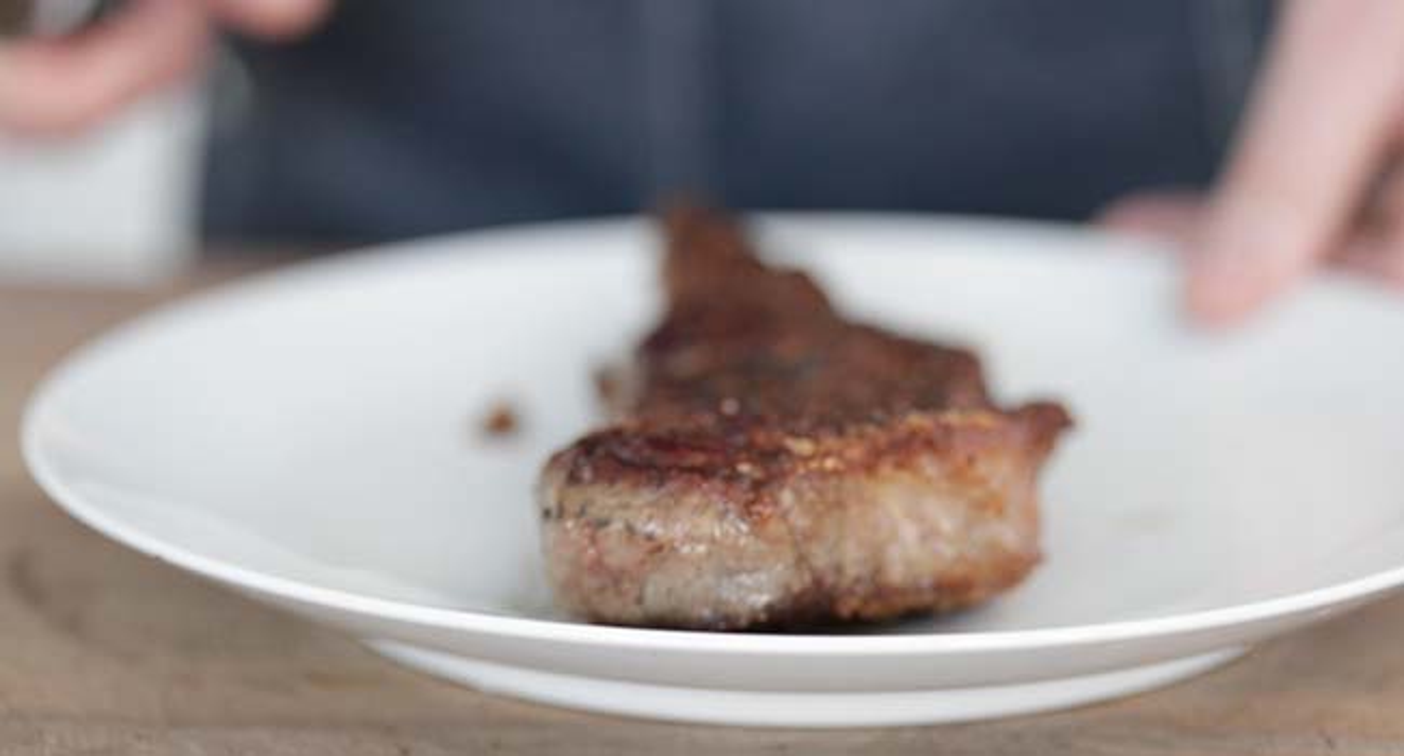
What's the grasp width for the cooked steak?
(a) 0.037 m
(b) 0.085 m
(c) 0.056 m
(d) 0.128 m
b
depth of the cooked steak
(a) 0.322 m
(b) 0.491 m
b
